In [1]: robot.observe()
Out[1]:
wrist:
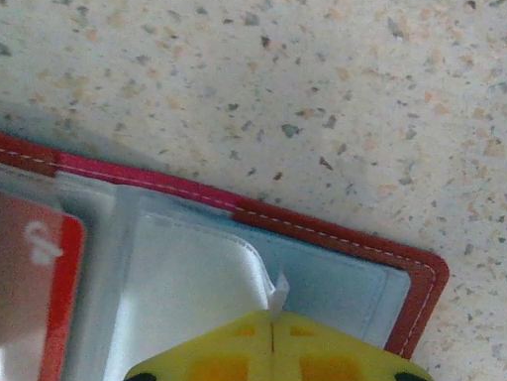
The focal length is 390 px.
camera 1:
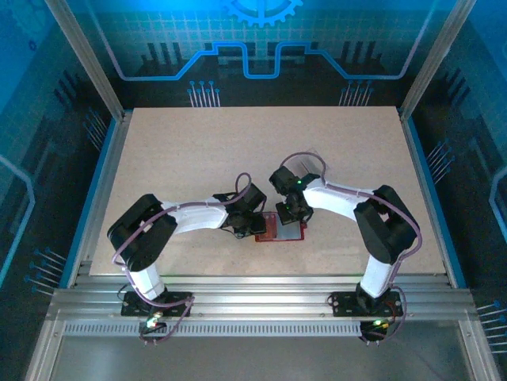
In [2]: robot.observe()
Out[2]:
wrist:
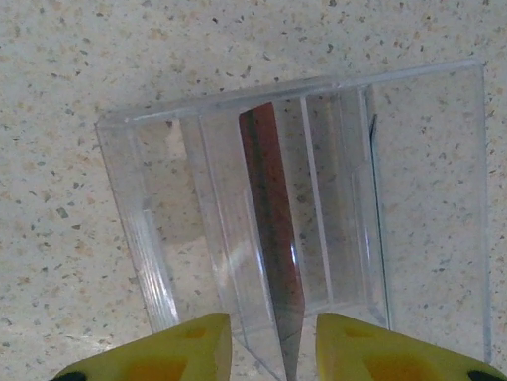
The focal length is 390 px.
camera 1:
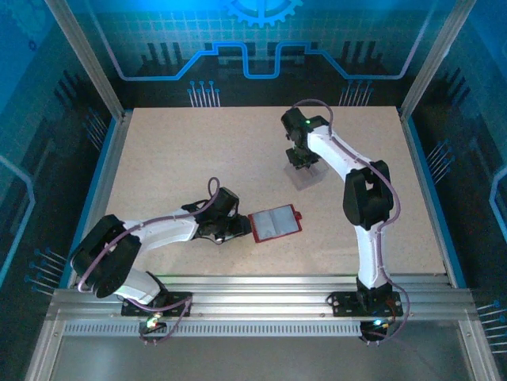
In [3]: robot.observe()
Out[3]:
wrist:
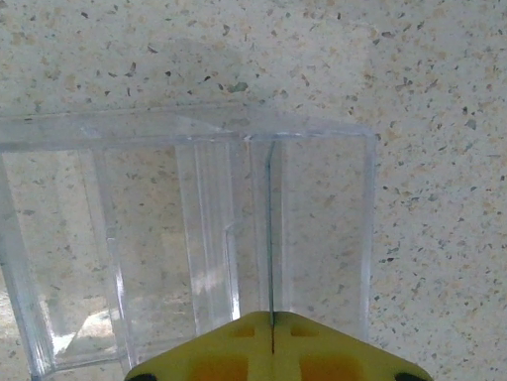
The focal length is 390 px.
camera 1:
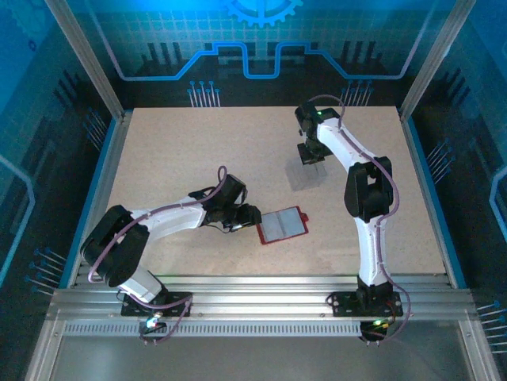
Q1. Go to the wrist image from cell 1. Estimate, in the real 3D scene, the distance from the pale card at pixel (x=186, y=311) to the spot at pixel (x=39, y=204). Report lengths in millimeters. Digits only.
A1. 44

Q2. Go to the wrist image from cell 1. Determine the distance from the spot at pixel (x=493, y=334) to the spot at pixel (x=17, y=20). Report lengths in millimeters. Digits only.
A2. 147

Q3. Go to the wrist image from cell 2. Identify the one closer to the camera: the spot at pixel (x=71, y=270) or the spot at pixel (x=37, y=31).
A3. spot at pixel (x=37, y=31)

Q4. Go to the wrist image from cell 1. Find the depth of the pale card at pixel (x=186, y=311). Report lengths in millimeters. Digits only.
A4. 101

